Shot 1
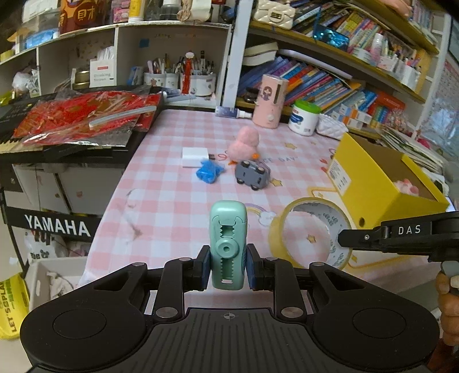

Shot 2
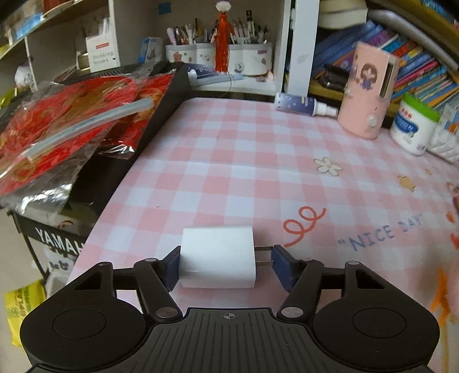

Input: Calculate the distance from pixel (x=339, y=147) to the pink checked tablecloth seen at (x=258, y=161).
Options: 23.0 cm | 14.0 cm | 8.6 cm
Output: 14.0 cm
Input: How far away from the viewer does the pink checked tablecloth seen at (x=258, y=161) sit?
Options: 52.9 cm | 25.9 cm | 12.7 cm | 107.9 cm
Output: 25.9 cm
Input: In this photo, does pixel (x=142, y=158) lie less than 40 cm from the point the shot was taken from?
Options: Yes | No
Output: Yes
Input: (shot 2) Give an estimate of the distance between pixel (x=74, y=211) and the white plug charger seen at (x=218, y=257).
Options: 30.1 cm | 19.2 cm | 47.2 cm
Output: 19.2 cm
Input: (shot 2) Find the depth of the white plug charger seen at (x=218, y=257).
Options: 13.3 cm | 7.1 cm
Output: 13.3 cm
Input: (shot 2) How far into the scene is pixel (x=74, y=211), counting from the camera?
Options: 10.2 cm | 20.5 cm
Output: 20.5 cm
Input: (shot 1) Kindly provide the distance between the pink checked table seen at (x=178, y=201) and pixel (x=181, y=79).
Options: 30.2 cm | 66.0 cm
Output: 66.0 cm
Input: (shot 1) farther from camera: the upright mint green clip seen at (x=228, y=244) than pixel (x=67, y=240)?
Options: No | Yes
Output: No
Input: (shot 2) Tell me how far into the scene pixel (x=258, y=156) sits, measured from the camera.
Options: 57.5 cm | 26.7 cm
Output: 26.7 cm
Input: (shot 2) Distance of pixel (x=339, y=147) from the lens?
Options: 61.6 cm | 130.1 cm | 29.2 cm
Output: 29.2 cm
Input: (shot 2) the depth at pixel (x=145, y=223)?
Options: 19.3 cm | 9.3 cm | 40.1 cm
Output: 19.3 cm
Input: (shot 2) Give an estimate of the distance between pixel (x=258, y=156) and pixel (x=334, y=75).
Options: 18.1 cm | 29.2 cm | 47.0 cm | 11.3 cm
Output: 29.2 cm
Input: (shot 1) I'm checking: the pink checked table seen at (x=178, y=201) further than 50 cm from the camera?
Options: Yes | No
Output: No
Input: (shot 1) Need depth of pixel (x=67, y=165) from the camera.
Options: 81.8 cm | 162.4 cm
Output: 81.8 cm
